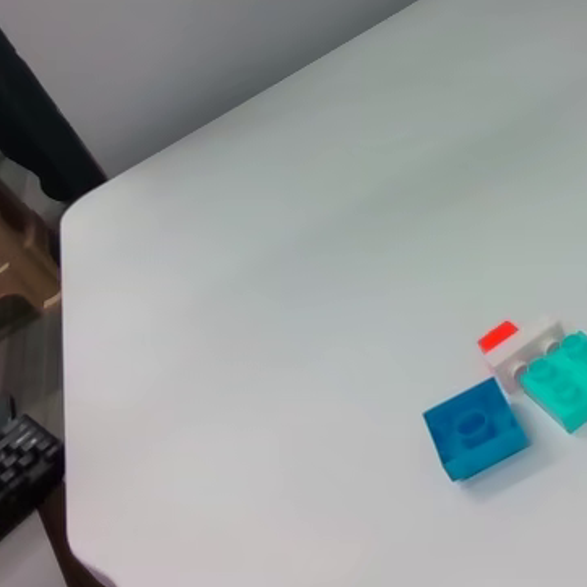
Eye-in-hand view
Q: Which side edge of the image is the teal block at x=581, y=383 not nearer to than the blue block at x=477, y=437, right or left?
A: left
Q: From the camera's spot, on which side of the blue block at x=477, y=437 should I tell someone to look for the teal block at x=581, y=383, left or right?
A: right
